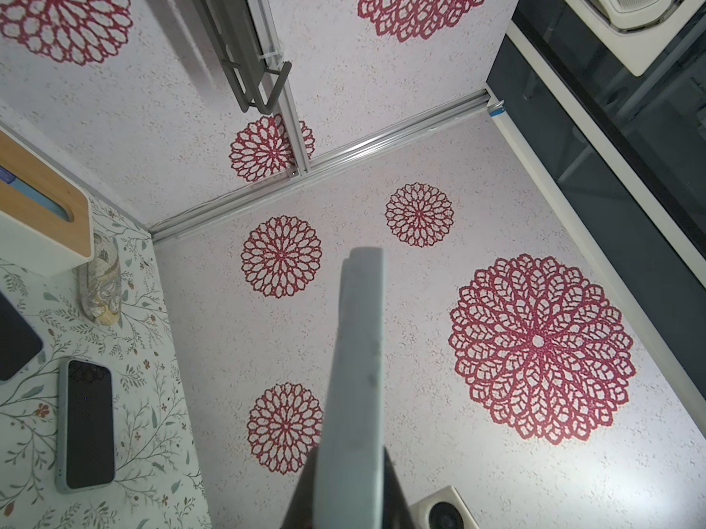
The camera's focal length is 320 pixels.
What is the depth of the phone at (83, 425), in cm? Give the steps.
Actual size: about 7.2 cm
Edge pixels: (58, 425), (113, 425)
Size in the image = 113 - 58 = 55 px
Distance = focal length * actual size / size in the image = 320 * 7.2 / 55 = 41.9 cm
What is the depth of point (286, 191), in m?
0.840
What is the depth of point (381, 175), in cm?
84.2
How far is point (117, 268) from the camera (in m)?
0.534
